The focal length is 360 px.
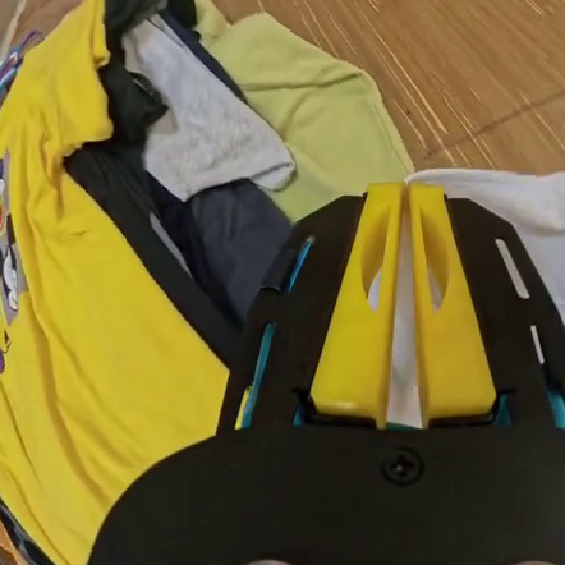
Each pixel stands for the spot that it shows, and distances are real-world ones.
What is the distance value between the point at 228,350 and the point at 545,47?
0.418 meters

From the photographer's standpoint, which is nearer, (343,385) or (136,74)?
(343,385)

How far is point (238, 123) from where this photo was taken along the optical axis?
297 millimetres

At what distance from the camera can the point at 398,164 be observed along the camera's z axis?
282 mm

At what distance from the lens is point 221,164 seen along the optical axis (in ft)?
1.011

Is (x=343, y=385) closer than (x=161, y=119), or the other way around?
(x=343, y=385)

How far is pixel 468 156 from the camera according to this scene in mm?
264

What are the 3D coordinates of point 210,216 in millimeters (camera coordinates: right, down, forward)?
(-62, -53, 309)

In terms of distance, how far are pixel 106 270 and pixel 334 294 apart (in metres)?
0.257

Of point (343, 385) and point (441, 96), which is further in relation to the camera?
point (441, 96)

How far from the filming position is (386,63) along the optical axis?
308mm

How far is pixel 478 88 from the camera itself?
0.270 meters

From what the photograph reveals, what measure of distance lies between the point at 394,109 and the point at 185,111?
192mm

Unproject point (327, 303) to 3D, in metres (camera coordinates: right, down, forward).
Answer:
(0.010, 0.005, 0.085)

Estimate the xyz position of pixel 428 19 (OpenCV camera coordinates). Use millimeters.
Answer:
(143, -287, 301)

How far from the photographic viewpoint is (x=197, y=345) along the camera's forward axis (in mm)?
269

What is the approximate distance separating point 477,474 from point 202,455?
4.5 centimetres

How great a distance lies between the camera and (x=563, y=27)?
242 millimetres

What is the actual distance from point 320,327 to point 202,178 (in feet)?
0.846

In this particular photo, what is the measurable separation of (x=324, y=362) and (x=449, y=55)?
355mm

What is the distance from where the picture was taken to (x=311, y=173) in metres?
0.302
